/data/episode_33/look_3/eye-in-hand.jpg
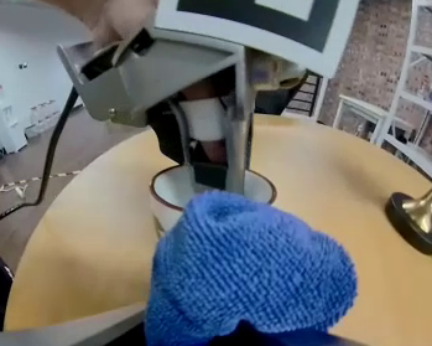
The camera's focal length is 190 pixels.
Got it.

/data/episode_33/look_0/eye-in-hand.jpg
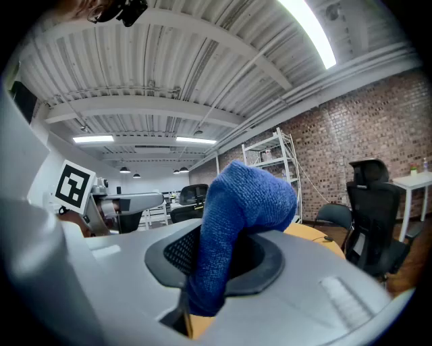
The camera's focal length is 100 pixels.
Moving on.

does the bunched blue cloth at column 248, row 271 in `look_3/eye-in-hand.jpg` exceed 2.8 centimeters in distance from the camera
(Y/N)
Y
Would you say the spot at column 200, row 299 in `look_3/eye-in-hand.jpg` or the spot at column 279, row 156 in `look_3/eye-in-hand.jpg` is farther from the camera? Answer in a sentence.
The spot at column 279, row 156 in `look_3/eye-in-hand.jpg` lies farther out.
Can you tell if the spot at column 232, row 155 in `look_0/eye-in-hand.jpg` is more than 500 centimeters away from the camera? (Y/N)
N
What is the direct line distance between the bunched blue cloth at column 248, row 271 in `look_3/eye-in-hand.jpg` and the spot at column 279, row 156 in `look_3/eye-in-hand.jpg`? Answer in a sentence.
My estimate is 37.7 centimeters.
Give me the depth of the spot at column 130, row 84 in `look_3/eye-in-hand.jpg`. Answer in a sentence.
That's 7.9 centimeters.
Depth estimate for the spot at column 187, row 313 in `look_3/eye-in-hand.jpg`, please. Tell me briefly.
5.7 centimeters, roughly.
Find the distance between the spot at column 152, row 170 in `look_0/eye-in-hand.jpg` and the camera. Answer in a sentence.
I'd say 456.1 centimeters.
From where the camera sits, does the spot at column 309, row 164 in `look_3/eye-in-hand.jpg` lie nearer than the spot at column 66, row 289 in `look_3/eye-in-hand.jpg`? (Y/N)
N
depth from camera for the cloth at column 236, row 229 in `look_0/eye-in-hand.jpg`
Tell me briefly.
Maybe 6.9 centimeters.
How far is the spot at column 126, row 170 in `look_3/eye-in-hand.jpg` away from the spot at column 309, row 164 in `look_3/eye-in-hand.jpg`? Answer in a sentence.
That's roughly 36.5 centimeters.
